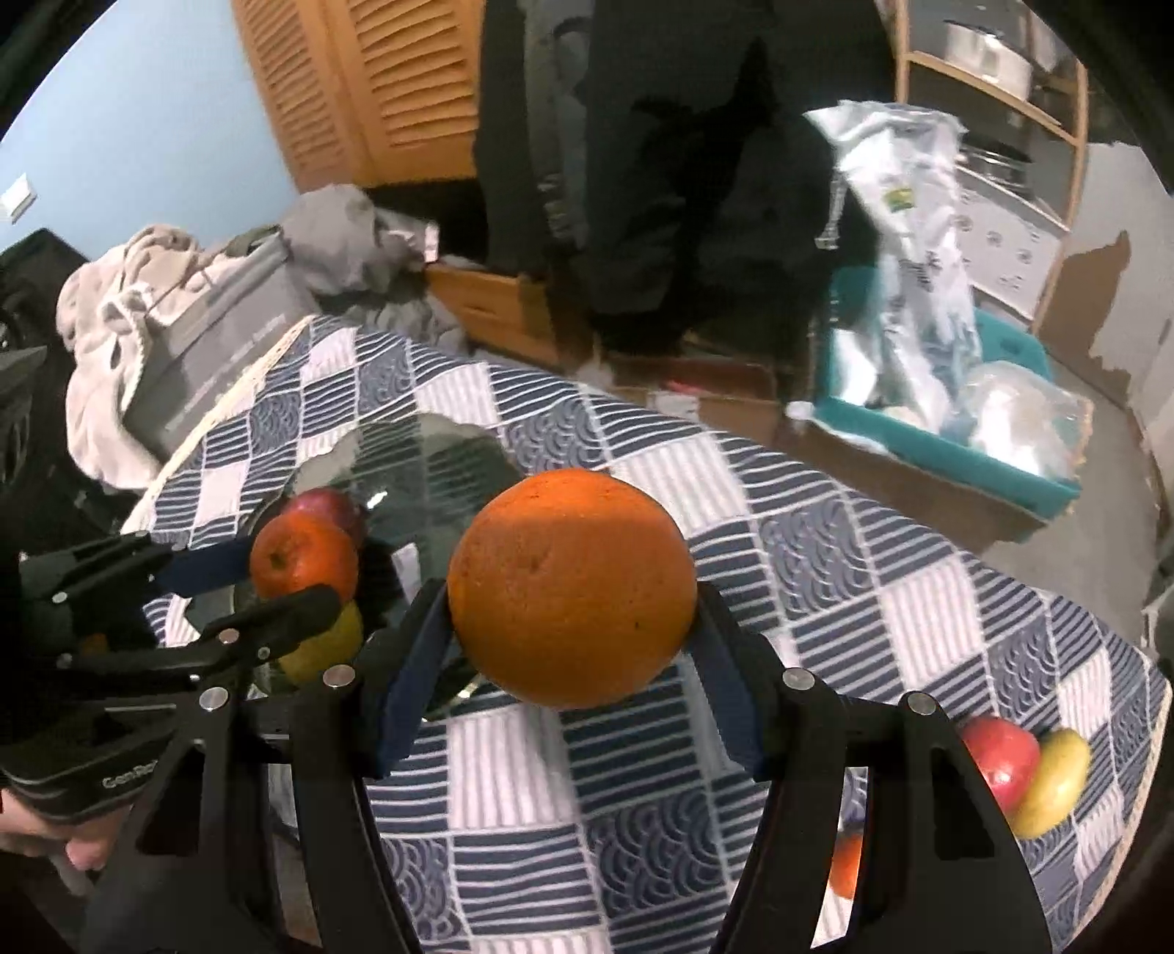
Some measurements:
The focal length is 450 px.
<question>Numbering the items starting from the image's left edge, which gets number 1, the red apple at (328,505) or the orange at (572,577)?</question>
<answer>the red apple</answer>
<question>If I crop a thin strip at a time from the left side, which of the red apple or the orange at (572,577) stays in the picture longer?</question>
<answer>the orange</answer>
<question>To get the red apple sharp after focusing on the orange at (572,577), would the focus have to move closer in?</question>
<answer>no</answer>
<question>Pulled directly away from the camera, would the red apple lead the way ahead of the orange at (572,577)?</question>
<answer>yes</answer>
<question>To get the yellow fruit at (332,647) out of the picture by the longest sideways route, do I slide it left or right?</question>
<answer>right</answer>
